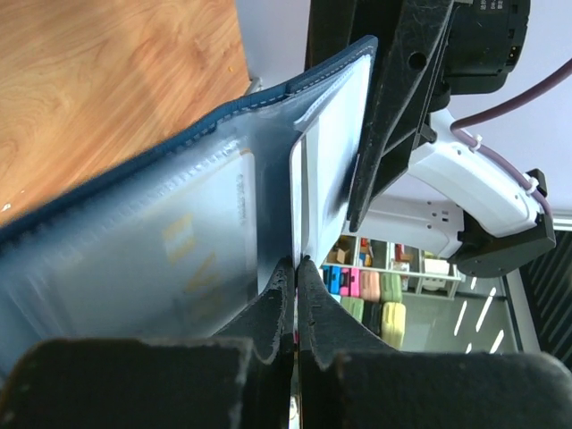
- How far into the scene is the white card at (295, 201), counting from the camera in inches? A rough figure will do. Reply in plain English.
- The distance between the lens and the white card at (295, 201) is 5 in.
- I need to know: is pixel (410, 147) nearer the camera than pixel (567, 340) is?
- yes
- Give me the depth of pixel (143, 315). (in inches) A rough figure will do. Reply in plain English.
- The estimated depth of pixel (143, 315) from the camera is 4 in.
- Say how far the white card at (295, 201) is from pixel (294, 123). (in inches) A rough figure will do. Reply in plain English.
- Pixel (294, 123) lies at a distance from the white card at (295, 201) of about 1 in.
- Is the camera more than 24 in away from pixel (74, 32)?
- no
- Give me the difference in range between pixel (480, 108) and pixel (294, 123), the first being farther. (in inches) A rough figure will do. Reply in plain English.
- In this image, pixel (480, 108) is behind pixel (294, 123) by roughly 21 in.
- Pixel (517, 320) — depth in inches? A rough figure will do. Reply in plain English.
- The distance between the lens and pixel (517, 320) is 160 in.
